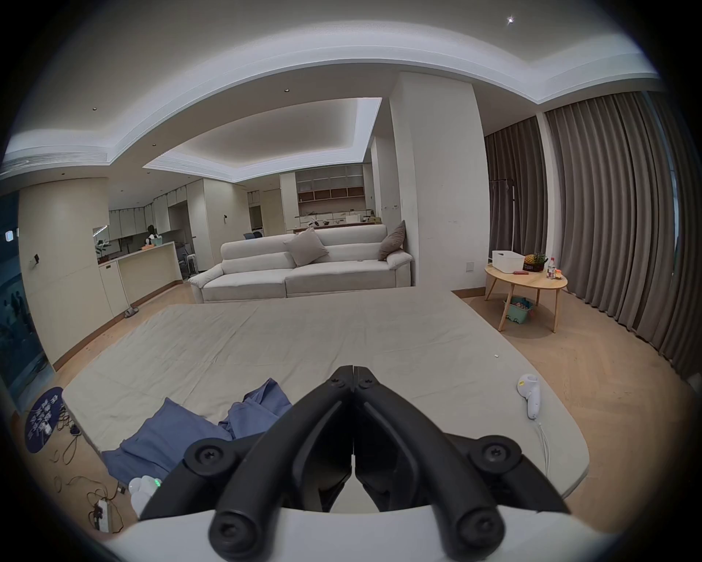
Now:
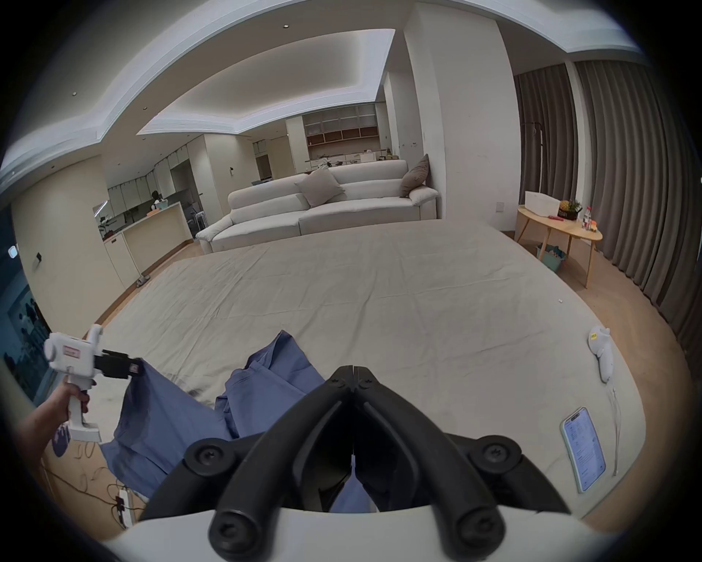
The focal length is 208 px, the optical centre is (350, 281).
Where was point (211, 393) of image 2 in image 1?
[213, 419]
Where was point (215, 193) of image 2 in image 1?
[208, 239]
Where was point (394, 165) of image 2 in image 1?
[375, 229]
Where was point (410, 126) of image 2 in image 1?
[392, 189]
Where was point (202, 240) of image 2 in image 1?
[194, 285]
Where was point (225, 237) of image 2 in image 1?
[216, 286]
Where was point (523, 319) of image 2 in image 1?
[456, 373]
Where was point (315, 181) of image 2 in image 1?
[302, 242]
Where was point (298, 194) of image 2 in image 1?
[286, 253]
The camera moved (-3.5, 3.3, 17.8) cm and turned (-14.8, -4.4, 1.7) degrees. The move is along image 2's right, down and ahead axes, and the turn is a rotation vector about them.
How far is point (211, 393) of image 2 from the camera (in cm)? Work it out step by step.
Match in image 1: (213, 419)
Lens distortion: too large to triangulate
Estimated depth ≈ 32.0 cm
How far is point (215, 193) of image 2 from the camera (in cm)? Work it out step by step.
Match in image 1: (208, 239)
Lens distortion: too large to triangulate
Estimated depth ≈ 402.8 cm
